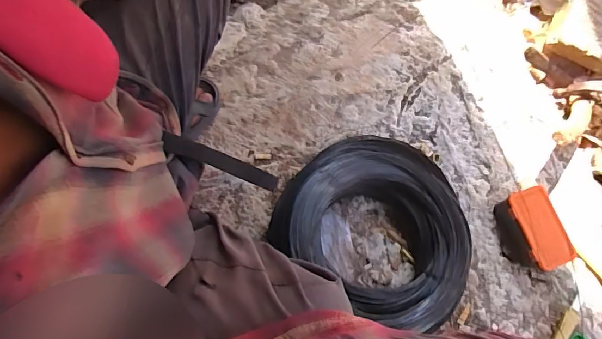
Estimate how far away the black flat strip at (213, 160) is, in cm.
55.3
